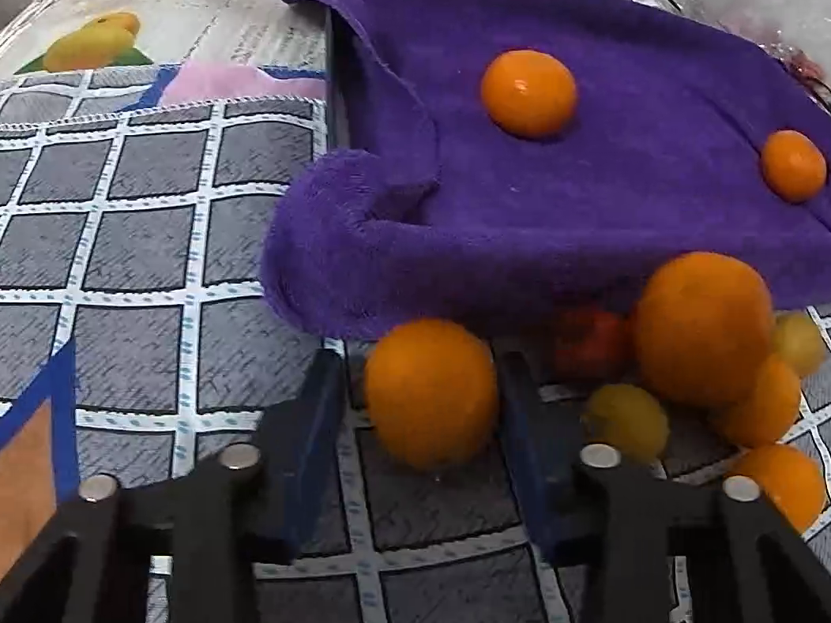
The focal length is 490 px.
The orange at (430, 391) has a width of 30 mm.
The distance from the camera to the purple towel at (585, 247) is 120 mm.
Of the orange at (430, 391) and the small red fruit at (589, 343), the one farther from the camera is the small red fruit.
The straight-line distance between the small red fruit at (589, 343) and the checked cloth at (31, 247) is 183 mm.
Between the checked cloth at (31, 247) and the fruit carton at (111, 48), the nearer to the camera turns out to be the checked cloth.
